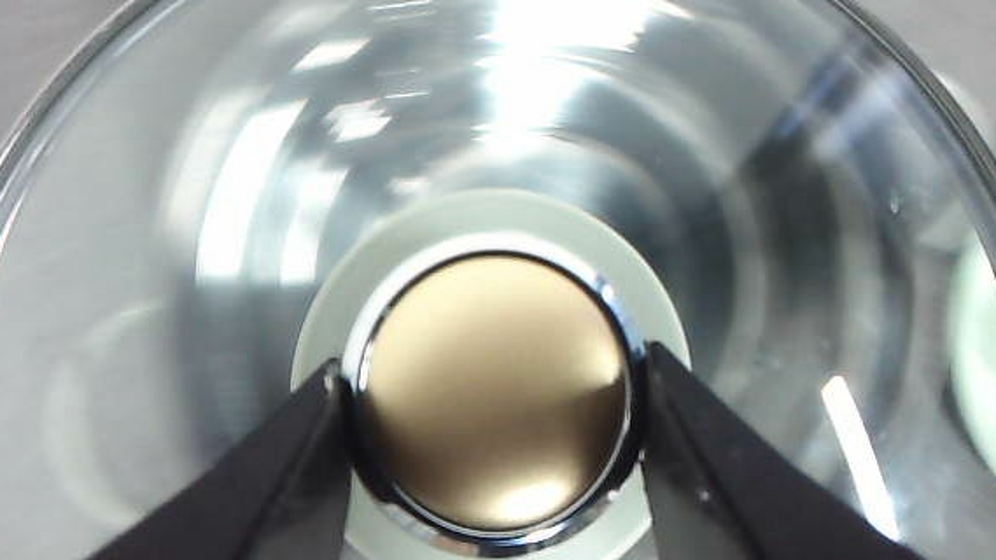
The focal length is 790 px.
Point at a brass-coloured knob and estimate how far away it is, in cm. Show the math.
Location: (494, 401)
Opposite edges: (477, 531), (515, 254)
Apparent span = √((515 − 477)² + (531 − 254)²) = 280 px
Real span ≈ 4.0 cm
Distance from the camera = focal length × real span ÷ apparent span = 790 × 4.0 ÷ 280 = 11.3 cm
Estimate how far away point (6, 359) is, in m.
0.179
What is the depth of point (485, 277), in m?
0.118
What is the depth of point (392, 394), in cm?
11.5
